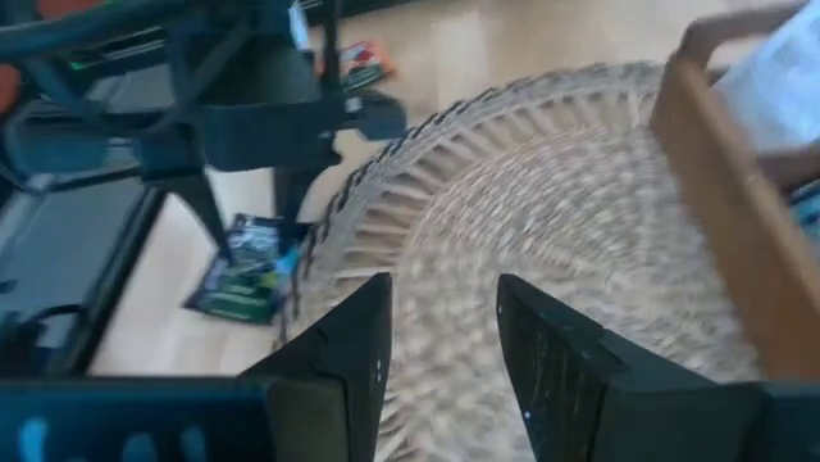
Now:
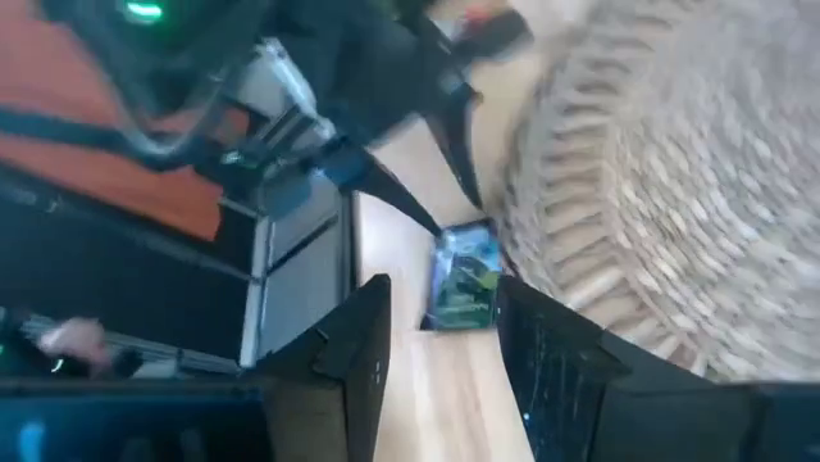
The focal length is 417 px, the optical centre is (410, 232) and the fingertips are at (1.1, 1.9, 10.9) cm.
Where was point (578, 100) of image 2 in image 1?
[413, 171]
